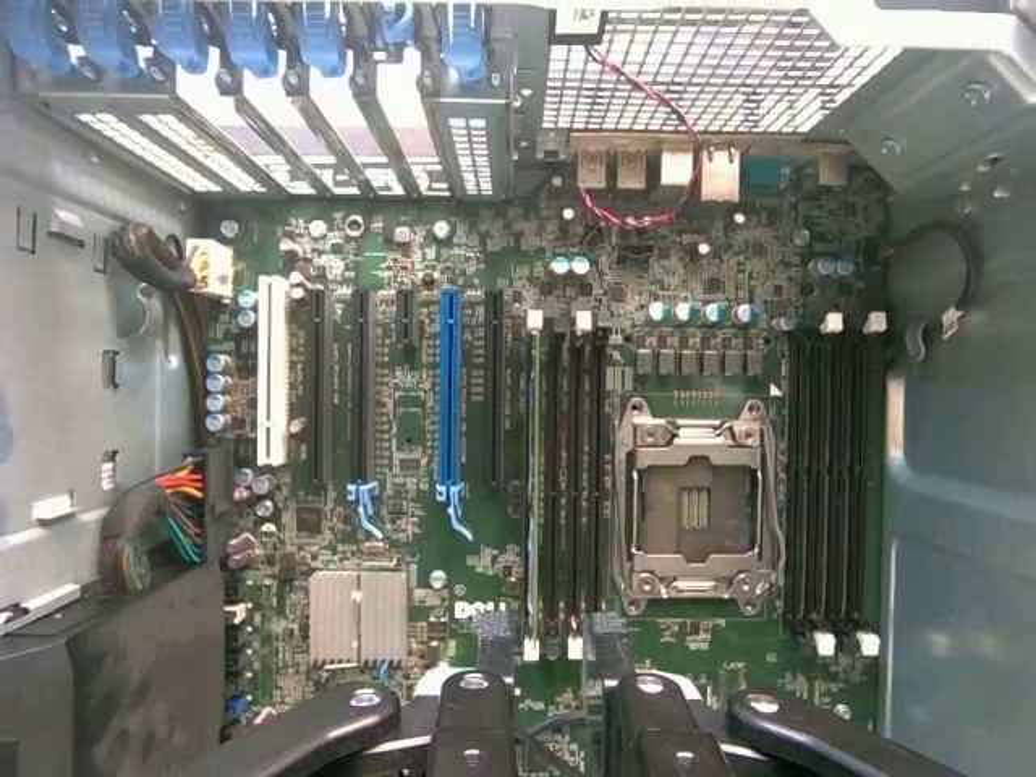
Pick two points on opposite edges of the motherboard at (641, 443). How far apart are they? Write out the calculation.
Real span ~ 31.3 cm
Opposite edges: (228, 442), (880, 444)
Apparent span = sqrt((880 - 228)**2 + (444 - 442)**2) = 652 px
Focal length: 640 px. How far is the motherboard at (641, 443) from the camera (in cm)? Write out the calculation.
Distance from the camera = focal length * real span / apparent span = 640 * 31.3 / 652 = 30.7 cm
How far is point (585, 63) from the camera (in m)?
0.211
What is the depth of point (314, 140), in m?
0.231
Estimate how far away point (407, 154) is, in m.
0.243
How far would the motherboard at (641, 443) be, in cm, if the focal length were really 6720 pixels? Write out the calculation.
Distance from the camera = focal length * real span / apparent span = 6720 * 31.3 / 652 = 322.6 cm
